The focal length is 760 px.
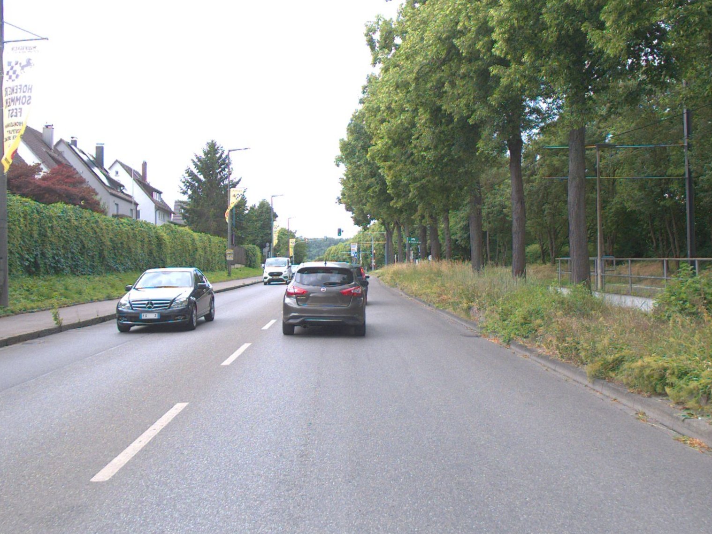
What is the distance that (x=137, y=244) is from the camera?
4262 cm

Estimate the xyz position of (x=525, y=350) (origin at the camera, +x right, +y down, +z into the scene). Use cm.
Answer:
(303, 142, 1353)

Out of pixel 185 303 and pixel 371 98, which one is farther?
pixel 371 98

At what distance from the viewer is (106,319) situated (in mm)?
21811

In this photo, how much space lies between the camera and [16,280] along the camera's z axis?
2643 cm

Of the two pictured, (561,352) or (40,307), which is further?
(40,307)

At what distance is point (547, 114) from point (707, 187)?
53.7 ft

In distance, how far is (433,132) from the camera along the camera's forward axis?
82.3ft

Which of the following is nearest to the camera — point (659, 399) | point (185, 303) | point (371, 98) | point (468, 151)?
point (659, 399)

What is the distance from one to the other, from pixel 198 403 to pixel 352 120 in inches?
1443

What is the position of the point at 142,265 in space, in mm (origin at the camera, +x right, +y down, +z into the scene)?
(-12138, -58, 43117)

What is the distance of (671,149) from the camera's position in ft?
137

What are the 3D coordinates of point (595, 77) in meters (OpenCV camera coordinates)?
(4.35, -3.28, 13.69)

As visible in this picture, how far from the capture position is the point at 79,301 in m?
27.1

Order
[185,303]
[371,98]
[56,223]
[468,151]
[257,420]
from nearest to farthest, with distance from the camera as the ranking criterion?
[257,420]
[185,303]
[468,151]
[56,223]
[371,98]

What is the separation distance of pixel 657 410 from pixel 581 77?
7036mm

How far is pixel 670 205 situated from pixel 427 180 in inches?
671

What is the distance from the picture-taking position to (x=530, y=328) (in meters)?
14.3

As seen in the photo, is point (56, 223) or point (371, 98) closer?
point (56, 223)

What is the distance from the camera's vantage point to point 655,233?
5381 cm

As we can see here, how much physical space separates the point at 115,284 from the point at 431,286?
565 inches

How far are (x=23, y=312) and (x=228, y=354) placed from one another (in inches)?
479

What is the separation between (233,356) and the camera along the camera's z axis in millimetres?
12465
